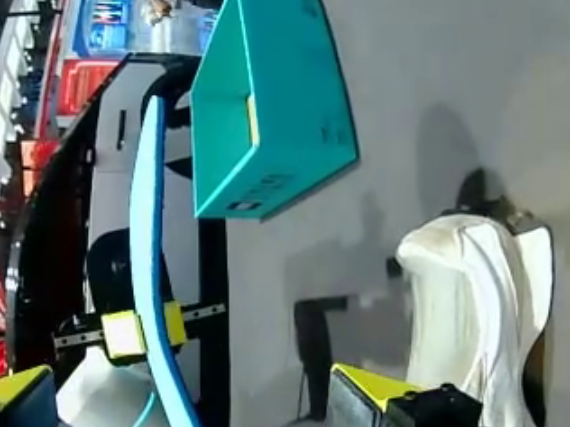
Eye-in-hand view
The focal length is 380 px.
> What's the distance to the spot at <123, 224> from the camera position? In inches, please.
That's 96.8 inches.
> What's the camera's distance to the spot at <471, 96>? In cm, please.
31.6 centimetres.
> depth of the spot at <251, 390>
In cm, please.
It's 80.8 centimetres away.
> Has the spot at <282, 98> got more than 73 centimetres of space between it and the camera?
nope
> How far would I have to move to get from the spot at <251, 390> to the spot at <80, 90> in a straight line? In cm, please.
My estimate is 649.0 centimetres.
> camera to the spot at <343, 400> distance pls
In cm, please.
I'd say 10.0 centimetres.
